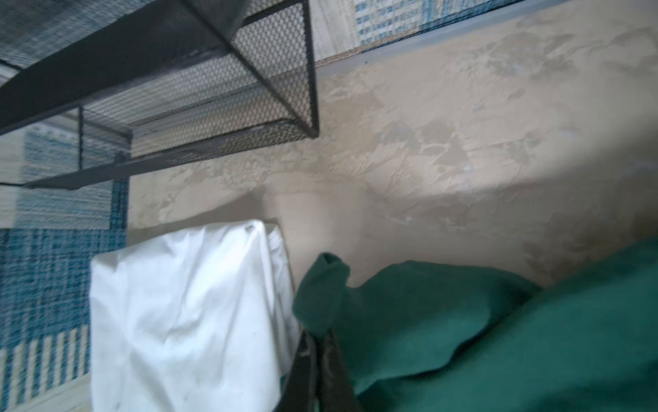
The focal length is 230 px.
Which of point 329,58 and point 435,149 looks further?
point 329,58

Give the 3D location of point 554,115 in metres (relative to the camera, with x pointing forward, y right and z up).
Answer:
(0.195, 0.202, 0.066)

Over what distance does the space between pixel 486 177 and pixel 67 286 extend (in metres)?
0.568

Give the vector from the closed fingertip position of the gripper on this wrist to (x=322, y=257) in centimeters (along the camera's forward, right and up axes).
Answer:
(0.9, 0.3, 2.7)

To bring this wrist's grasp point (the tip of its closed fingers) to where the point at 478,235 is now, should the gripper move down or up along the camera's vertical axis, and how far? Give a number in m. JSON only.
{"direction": "up", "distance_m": 0.021}

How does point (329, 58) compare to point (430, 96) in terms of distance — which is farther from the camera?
point (329, 58)

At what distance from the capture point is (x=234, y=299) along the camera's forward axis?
0.253m

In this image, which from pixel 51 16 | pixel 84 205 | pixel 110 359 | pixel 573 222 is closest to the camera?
pixel 573 222

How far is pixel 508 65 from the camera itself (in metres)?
0.211

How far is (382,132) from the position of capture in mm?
244

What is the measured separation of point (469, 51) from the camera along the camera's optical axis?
224mm

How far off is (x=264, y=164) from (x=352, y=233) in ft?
0.449

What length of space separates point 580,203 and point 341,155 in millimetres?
203

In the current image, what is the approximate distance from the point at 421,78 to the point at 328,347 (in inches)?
9.87

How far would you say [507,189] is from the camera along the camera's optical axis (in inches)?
7.89

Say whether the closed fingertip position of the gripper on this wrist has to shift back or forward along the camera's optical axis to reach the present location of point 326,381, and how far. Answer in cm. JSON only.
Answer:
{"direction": "back", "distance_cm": 2.8}

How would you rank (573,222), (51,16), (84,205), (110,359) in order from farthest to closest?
(84,205)
(110,359)
(51,16)
(573,222)

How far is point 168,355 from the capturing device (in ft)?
0.927

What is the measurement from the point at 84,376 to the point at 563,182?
646 mm

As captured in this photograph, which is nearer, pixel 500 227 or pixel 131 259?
pixel 500 227

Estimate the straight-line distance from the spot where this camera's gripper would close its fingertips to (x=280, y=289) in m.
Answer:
0.163

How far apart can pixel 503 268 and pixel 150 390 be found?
15.68 inches

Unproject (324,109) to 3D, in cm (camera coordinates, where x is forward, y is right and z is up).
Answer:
(27.2, 0.9, 9.9)

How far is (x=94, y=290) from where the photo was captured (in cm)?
30.7

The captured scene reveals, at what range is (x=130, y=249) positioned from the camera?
12.45 inches

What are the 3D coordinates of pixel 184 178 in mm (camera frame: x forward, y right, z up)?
(337, -193, 29)

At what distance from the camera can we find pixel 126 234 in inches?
14.55
